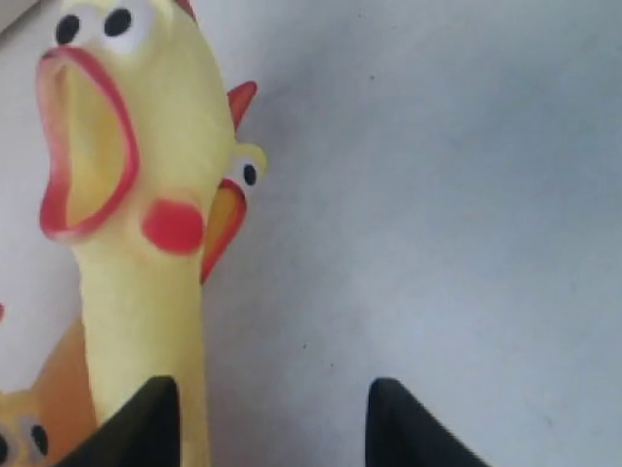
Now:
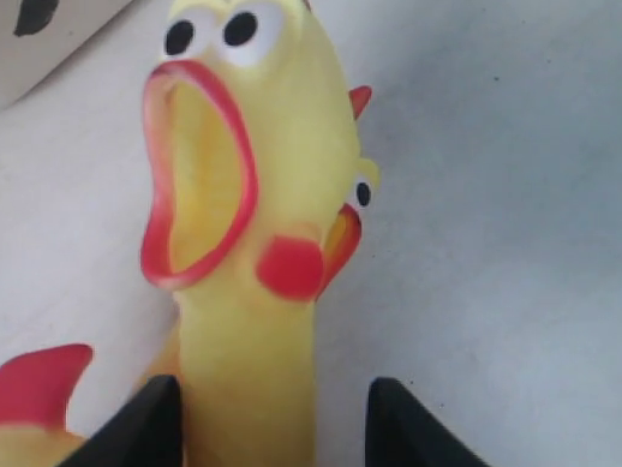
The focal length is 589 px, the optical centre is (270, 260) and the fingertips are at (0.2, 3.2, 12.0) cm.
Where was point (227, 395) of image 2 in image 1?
[123, 340]
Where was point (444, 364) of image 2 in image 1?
[334, 327]
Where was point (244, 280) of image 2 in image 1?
[132, 237]
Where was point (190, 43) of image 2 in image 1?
[76, 34]
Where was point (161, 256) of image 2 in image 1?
[58, 215]
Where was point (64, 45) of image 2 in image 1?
out of view
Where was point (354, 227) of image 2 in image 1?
[240, 202]
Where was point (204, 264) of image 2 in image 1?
[94, 220]
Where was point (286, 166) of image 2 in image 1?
[161, 143]
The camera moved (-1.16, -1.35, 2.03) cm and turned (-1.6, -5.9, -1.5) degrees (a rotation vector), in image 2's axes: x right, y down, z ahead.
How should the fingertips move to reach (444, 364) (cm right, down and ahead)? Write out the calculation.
Same point in image 1: (334, 327)
Lens distortion: small
With the camera's turn undone = (334, 327) rotated by (1.6, 5.9, 1.5) degrees = (394, 314)
Parallax in x = 394 - 444 = -50 px
Pixels from centre = 394 - 270 = 124 px
Depth = (focal length × move right - pixels from centre × move ahead) / parallax = (589 × (-1.16) - 124 × 2.03) / (-50) = (-683.24 - 251.72) / (-50) = -934.96 / (-50) = 18.7 cm
Right of the camera = (x - centre x) × depth / focal length = (444 - 270) × 18.7 / 589 = 5.5 cm
Down from the camera = (y - centre y) × depth / focal length = (364 - 260) × 18.7 / 589 = 3.3 cm
Offset = (right, down, depth) - fingertips = (5.5, 3.3, 18.7) - (0.2, 3.2, 12.0) = (5.3, 0.1, 6.7) cm
Between the fingers? no
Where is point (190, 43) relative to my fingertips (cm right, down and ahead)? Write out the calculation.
Same point in image 1: (76, 34)
Lens distortion: small
With the camera's turn undone = (76, 34) rotated by (1.6, 5.9, 1.5) degrees = (146, 17)
Parallax in x = 146 - 190 = -44 px
Pixels from centre = 146 - 270 = -124 px
Depth = (focal length × move right - pixels from centre × move ahead) / parallax = (589 × (-1.16) - (-124) × 2.03) / (-44) = (-683.24 - (-251.72)) / (-44) = -431.52 / (-44) = 9.8 cm
Right of the camera = (x - centre x) × depth / focal length = (190 - 270) × 9.8 / 589 = -1.3 cm
Down from the camera = (y - centre y) × depth / focal length = (43 - 260) × 9.8 / 589 = -3.6 cm
Offset = (right, down, depth) - fingertips = (-1.3, -3.6, 9.8) - (0.2, 3.2, 12.0) = (-1.5, -6.8, -2.2) cm
Between the fingers? no
